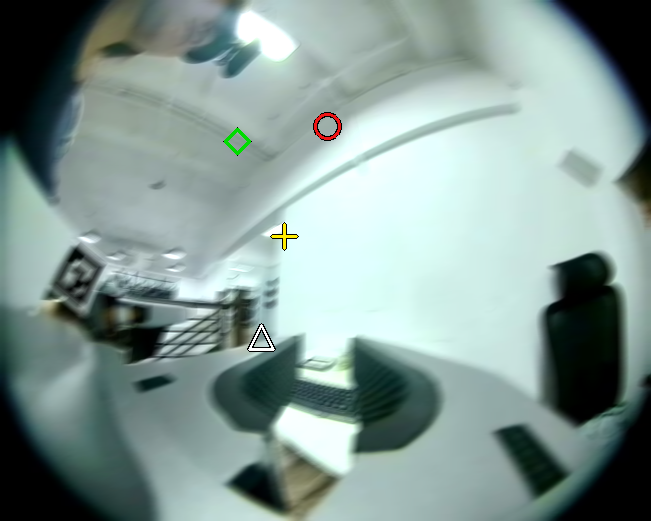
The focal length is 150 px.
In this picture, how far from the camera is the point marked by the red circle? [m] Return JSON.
{"estimate_m": 1.45}

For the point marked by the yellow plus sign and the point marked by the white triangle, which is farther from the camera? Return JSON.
{"estimate": "point marked by the white triangle"}

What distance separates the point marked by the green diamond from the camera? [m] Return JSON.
{"estimate_m": 1.88}

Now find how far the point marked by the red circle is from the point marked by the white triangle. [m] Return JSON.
{"estimate_m": 5.32}

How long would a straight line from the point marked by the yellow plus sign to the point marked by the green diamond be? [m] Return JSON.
{"estimate_m": 1.95}

